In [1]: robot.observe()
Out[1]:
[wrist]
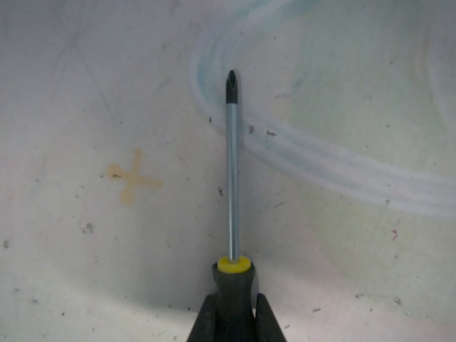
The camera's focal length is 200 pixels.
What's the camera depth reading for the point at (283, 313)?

Approx. 9.5 centimeters

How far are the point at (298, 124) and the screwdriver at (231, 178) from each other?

Approx. 3.8 centimeters

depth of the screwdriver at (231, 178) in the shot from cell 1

Approx. 8.9 centimeters

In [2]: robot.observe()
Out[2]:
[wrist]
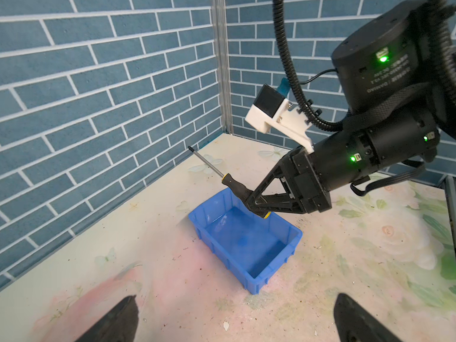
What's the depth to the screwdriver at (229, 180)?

Approx. 28.3 centimeters

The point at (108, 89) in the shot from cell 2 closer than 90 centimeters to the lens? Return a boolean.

True

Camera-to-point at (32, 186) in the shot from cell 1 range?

Approx. 8.8 centimeters

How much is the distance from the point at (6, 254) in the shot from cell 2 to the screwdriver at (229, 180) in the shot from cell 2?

Approx. 48.4 centimeters

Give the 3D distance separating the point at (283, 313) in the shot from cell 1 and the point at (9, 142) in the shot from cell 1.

Approx. 14.2 centimeters

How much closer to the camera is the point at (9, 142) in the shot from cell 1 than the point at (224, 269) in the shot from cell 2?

29.1 centimeters

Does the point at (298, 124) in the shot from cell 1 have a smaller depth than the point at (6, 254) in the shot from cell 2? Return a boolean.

True

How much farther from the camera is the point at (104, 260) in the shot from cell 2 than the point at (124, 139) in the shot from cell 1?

33.0 centimeters

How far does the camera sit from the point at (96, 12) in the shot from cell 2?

Approx. 42.8 centimeters

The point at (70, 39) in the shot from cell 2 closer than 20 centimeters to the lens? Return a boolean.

False

